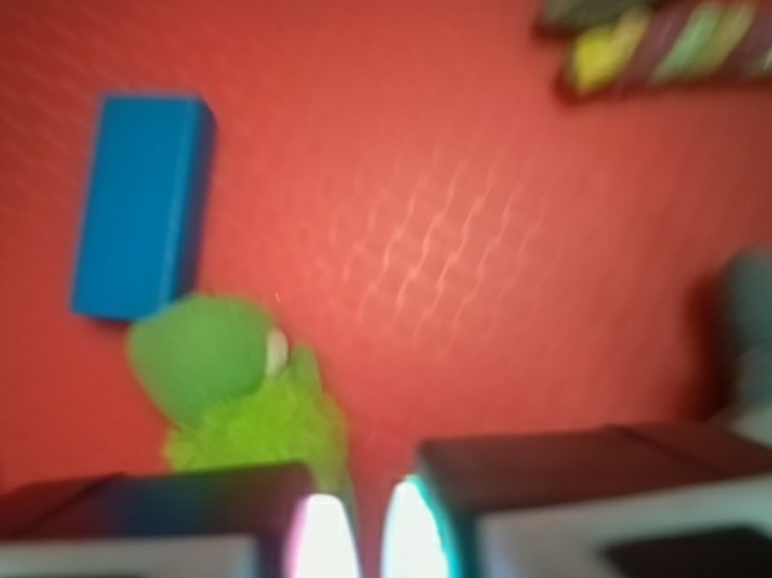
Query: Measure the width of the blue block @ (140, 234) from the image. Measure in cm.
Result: 3.1 cm
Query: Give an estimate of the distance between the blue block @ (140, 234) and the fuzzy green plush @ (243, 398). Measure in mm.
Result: 55 mm
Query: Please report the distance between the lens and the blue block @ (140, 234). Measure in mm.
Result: 141 mm
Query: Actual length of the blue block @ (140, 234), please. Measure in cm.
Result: 6.1 cm
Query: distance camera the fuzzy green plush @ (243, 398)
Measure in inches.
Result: 4.8 in
